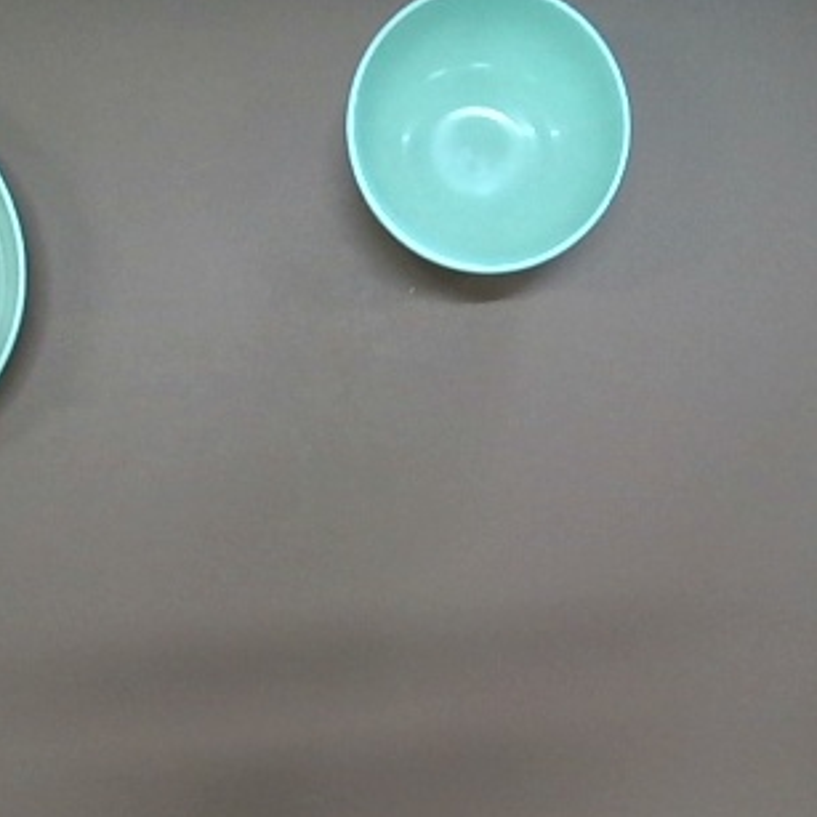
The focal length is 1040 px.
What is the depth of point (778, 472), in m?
0.563
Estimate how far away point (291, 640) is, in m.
0.567
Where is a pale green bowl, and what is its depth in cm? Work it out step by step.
Position in the image: (488, 99)
Edge pixels: (387, 25), (590, 228)
Span in pixels = √((590 − 387)² + (228 − 25)²) = 287 px
Actual span ≈ 13.8 cm
Depth = focal length × actual span / span in pixels = 1040 × 13.8 / 287 = 50.0 cm
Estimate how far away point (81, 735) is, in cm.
57.1
